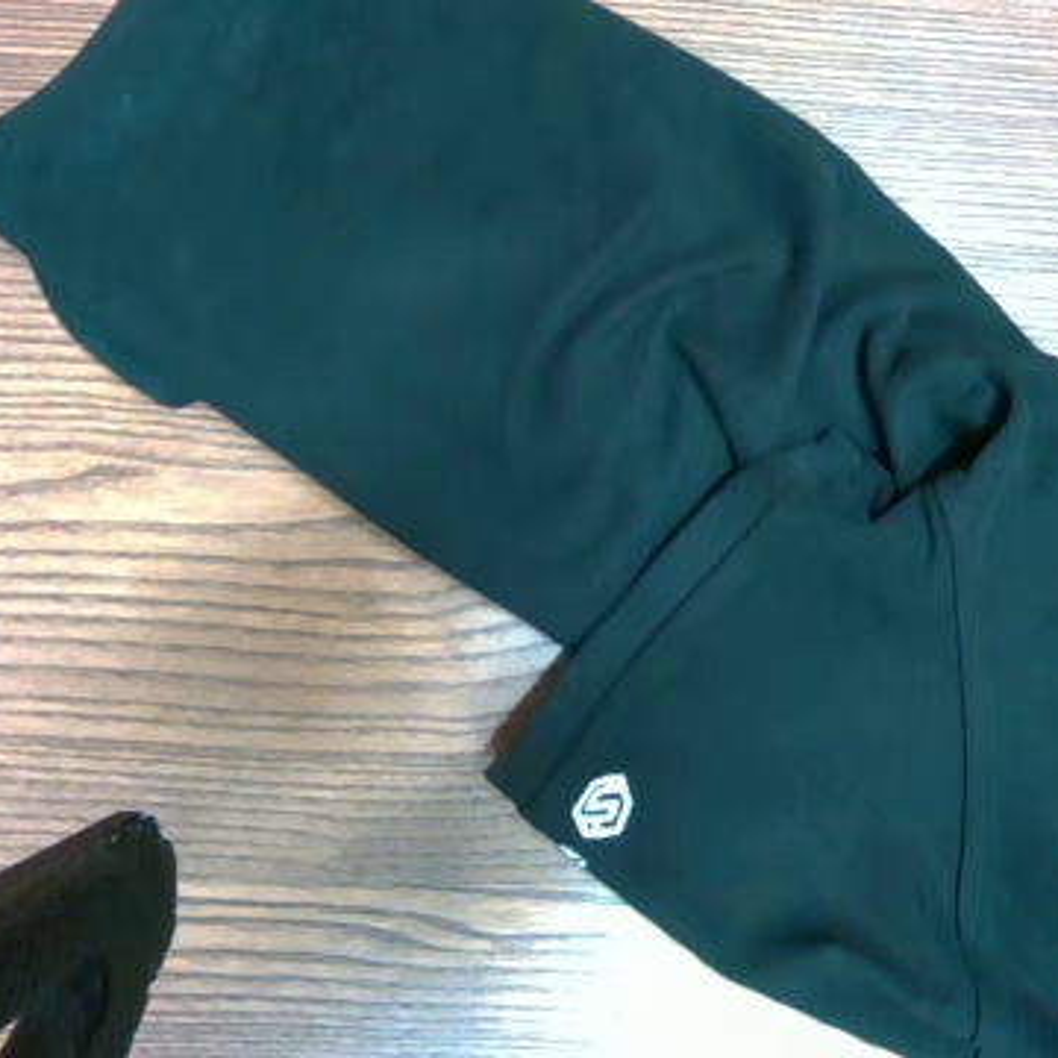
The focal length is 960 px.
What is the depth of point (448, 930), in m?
0.285
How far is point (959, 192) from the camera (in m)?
0.311
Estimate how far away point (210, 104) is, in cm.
29.0
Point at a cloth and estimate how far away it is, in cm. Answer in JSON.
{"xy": [571, 324], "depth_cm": 29.8}
